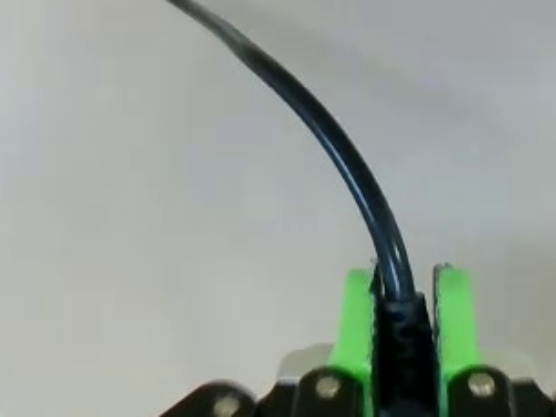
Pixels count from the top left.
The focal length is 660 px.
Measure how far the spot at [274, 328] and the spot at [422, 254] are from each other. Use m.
0.101 metres.
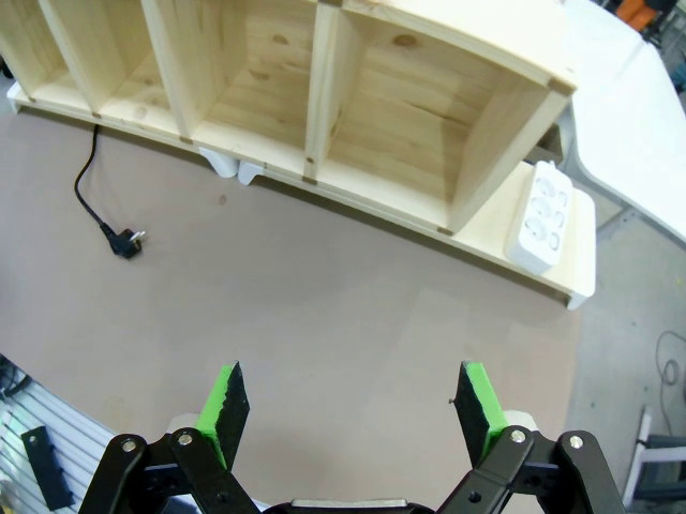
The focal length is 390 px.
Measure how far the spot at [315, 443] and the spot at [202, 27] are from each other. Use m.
0.526 metres.
